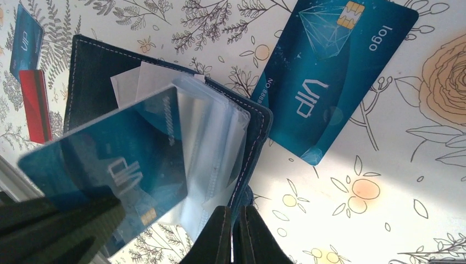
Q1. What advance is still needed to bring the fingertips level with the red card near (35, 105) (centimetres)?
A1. 18.1 cm

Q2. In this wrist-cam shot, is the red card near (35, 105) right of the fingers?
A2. no

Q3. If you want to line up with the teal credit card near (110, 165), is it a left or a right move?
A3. left

